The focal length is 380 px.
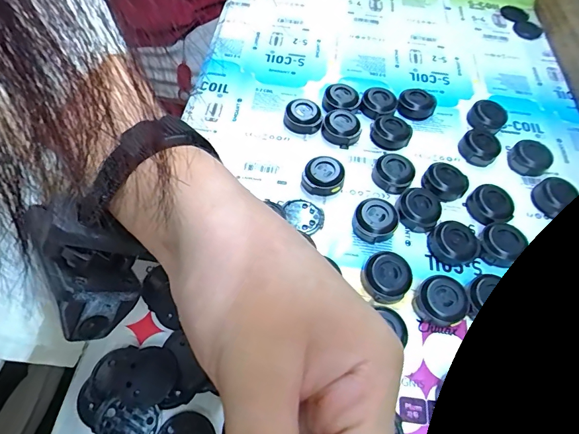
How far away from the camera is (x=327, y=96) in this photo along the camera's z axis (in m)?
0.323

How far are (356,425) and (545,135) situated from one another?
33.0cm

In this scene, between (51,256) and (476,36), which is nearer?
(51,256)

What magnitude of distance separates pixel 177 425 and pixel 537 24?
51.3 centimetres

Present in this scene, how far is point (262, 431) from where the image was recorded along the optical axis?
3.41 inches

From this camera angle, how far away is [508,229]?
256 millimetres

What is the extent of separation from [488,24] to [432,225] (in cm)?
29.9

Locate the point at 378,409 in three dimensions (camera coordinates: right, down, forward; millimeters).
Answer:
(22, 48, 95)

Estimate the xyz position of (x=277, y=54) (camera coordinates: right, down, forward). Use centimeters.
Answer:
(-1.1, -15.5, 36.4)

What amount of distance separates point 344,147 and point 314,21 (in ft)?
0.578

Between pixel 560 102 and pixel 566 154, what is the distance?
72mm

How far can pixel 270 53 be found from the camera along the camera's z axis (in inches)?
14.29

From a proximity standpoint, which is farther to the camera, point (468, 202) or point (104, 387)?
point (468, 202)

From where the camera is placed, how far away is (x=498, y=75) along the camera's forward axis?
0.371 m

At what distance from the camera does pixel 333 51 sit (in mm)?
366

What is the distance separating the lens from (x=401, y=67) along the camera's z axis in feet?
1.213

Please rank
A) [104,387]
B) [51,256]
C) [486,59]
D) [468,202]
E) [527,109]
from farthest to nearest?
[486,59], [527,109], [468,202], [104,387], [51,256]

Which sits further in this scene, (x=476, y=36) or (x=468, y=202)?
(x=476, y=36)

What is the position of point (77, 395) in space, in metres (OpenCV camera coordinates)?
(-0.109, 0.092, 0.197)

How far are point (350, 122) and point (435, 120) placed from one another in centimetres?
8.3

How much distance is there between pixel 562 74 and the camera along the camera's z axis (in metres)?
0.372

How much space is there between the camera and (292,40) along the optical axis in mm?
377

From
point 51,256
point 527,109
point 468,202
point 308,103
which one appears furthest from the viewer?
point 527,109
